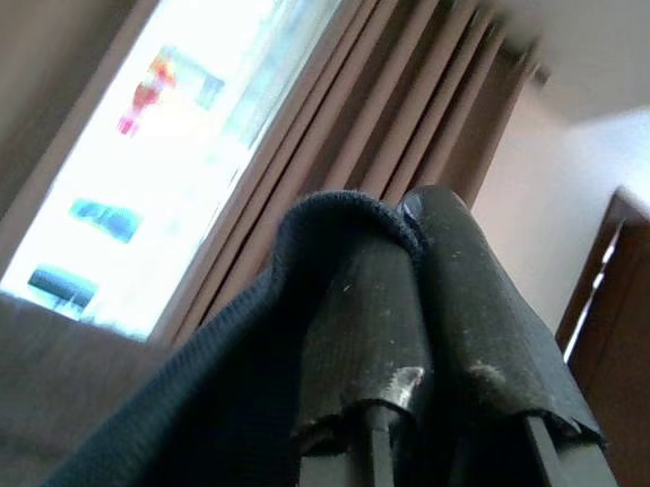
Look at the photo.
range to the spot at pixel 427,137: 133cm
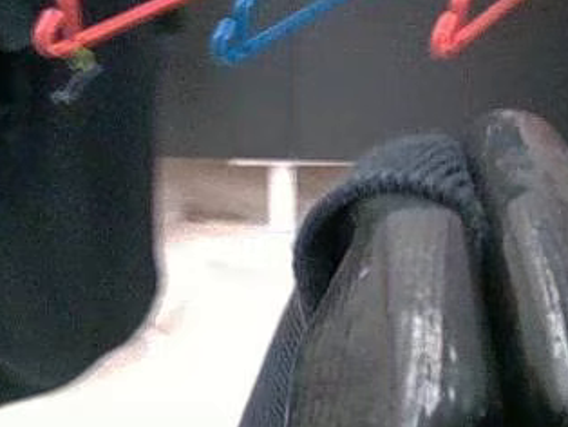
range to the spot at pixel 359,259: 7cm
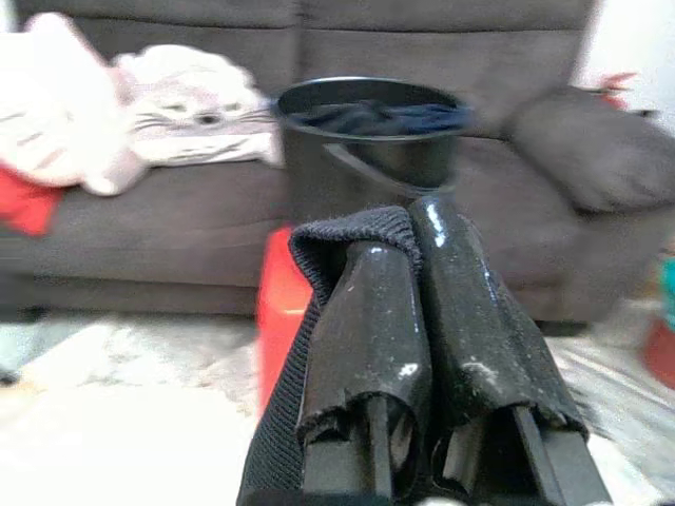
range to the spot at pixel 0,253: 100cm
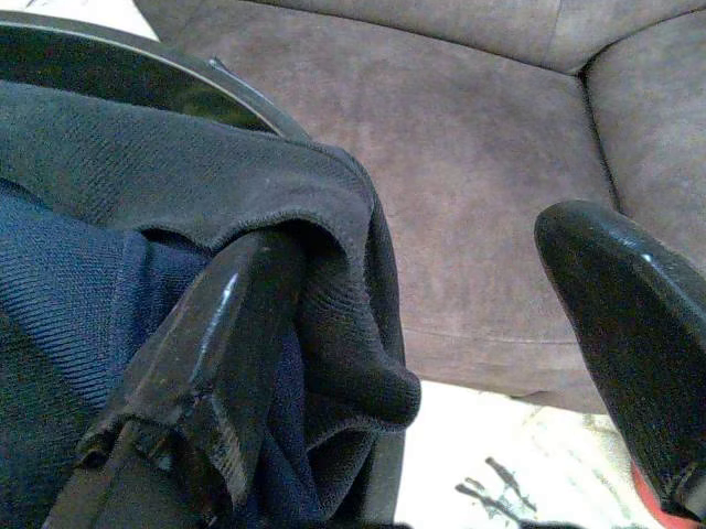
range to the spot at pixel 23,35: 20cm
